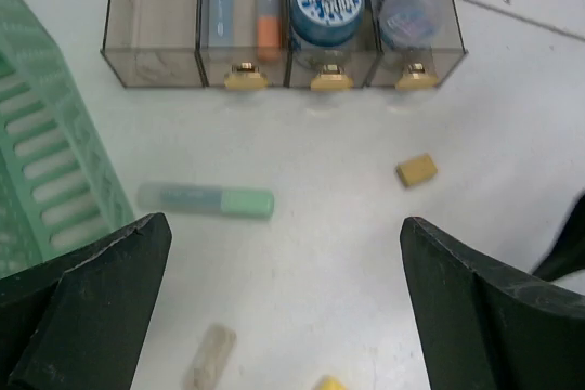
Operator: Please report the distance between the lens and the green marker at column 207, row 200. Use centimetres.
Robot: About 37.2 centimetres.
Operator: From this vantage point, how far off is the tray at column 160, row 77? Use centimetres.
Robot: Roughly 39.3 centimetres from the viewpoint.
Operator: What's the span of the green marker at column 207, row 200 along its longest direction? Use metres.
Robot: I make the green marker at column 207, row 200 about 0.124 metres.
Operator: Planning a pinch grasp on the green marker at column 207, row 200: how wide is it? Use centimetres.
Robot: Maybe 2.7 centimetres.
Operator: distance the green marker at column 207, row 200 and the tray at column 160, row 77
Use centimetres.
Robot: 12.5 centimetres or so.
